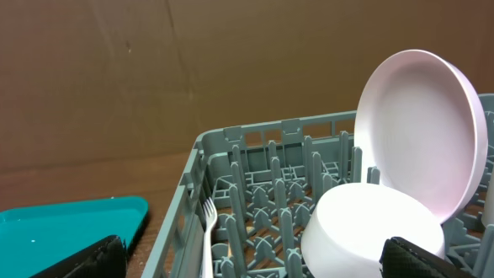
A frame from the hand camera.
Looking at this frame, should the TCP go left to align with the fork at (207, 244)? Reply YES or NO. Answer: YES
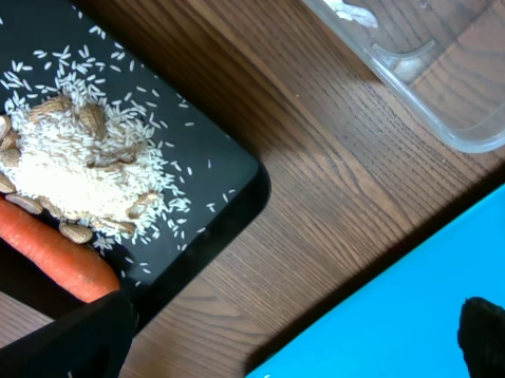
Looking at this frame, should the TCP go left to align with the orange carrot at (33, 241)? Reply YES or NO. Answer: YES
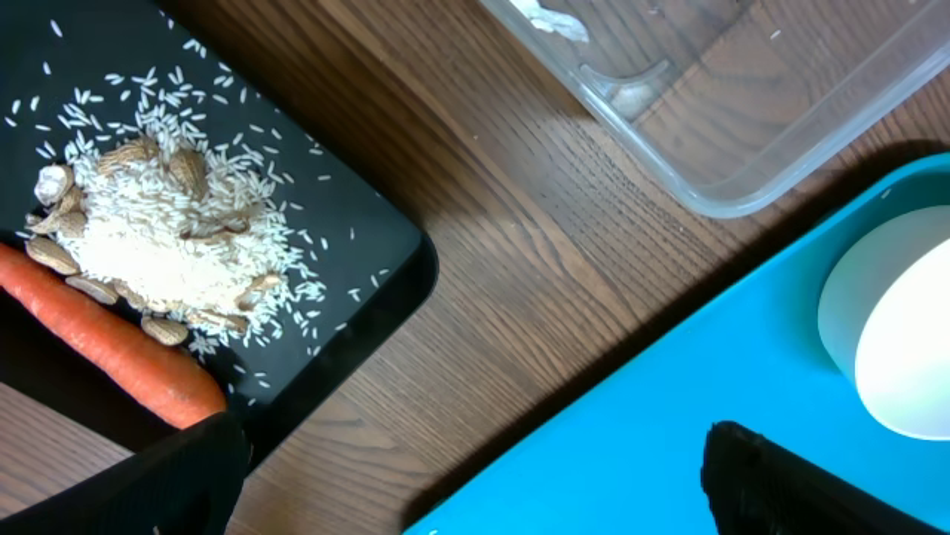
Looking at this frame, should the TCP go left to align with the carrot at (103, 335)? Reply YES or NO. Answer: YES
